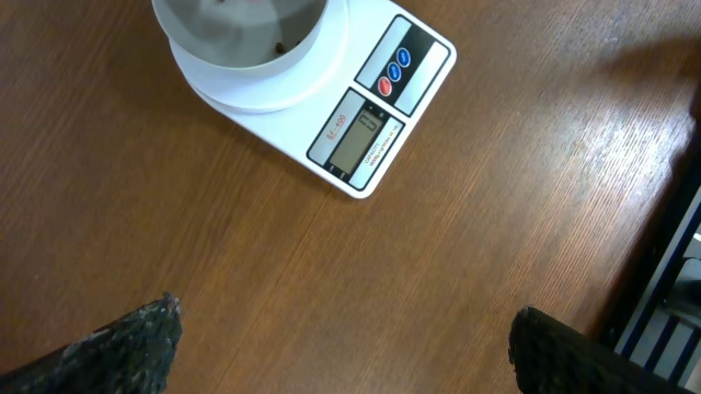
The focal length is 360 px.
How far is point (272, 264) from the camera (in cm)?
30.6
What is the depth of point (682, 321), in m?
0.28
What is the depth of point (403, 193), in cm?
30.6
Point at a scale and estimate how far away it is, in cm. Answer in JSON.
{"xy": [334, 109], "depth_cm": 28.9}
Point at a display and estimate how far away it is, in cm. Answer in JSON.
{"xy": [364, 130], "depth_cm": 29.2}
